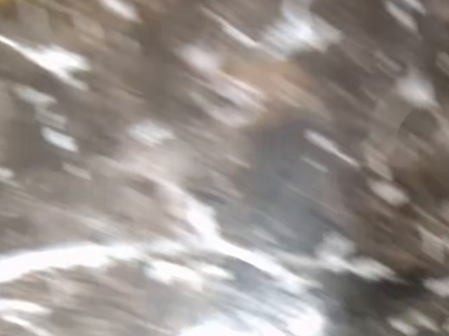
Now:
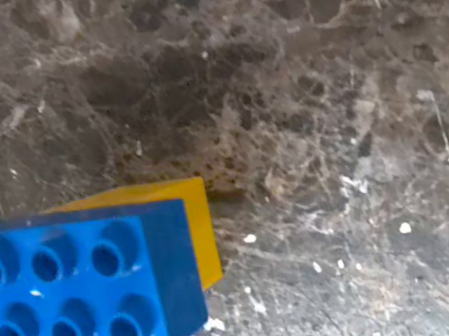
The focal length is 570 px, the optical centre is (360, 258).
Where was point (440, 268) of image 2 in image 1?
out of view
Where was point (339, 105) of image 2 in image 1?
out of view
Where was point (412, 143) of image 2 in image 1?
out of view
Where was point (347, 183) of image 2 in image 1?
out of view
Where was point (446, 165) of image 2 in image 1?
out of view
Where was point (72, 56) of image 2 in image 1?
out of view
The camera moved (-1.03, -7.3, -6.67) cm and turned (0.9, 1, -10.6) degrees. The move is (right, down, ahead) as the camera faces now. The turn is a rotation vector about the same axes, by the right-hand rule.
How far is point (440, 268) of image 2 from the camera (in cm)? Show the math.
In image 1: out of view, so can't triangulate
Depth by eye ≈ 17.3 cm
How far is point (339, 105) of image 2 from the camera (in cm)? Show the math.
In image 1: out of view, so can't triangulate
Depth by eye ≈ 16.6 cm
